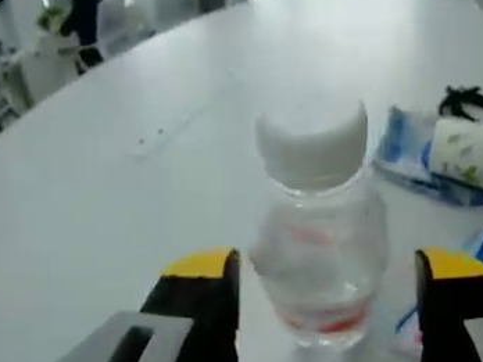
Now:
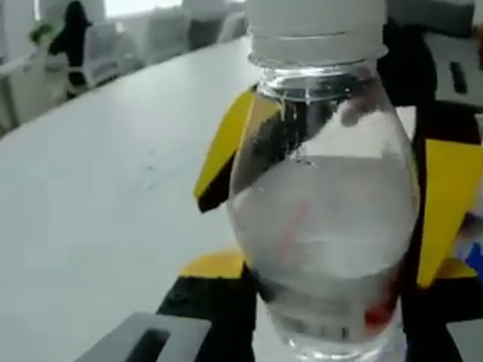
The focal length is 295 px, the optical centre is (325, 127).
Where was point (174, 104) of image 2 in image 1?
[176, 73]
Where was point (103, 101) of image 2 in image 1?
[109, 77]
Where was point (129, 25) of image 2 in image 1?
out of view
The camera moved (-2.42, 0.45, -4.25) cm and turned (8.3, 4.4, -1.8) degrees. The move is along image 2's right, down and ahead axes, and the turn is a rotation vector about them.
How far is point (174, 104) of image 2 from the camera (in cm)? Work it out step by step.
Match in image 1: (176, 73)
Lens distortion: too large to triangulate
Depth ≈ 62.0 cm
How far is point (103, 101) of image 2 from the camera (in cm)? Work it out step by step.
Match in image 1: (109, 77)
Lens distortion: too large to triangulate
Depth ≈ 63.7 cm
